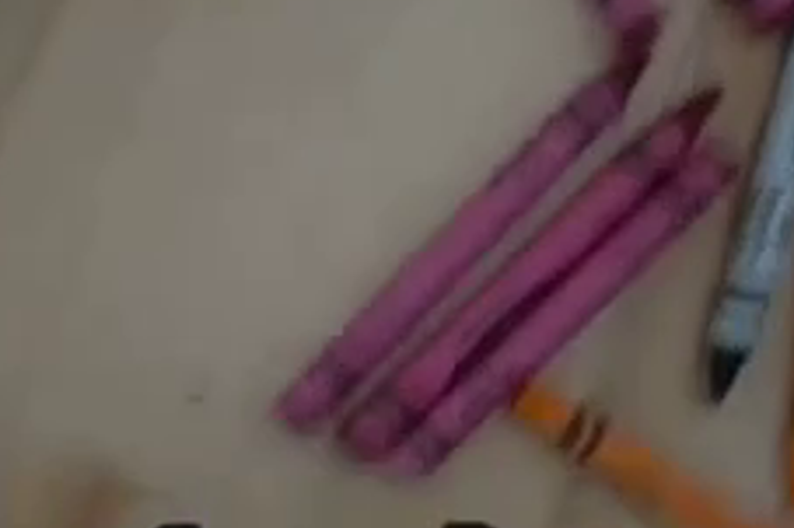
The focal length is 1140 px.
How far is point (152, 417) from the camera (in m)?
0.199
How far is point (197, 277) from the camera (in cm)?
20.0
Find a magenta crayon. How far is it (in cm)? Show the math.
Pixel: (624, 183)
Edge pixels: (350, 452), (717, 91)
Span in the image = √((717 - 350)² + (452 - 91)²) = 515 px
Real span ≈ 9.2 cm
Depth = focal length × real span / span in the image = 1140 × 9.2 / 515 = 20.4 cm
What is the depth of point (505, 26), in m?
0.203
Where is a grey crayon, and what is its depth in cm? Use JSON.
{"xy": [785, 155], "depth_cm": 19.7}
